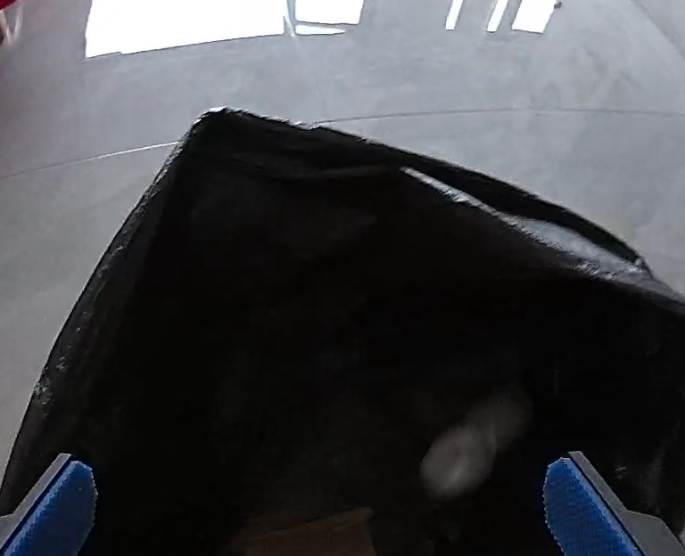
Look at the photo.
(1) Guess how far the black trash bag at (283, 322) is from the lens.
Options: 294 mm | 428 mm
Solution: 428 mm
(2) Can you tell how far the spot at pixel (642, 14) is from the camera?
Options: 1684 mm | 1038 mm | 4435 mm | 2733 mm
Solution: 1038 mm
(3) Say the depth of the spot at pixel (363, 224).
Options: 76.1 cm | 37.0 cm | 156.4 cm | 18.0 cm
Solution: 37.0 cm
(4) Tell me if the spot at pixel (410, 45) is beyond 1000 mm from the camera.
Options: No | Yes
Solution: No
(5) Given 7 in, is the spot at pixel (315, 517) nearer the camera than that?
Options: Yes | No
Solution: No
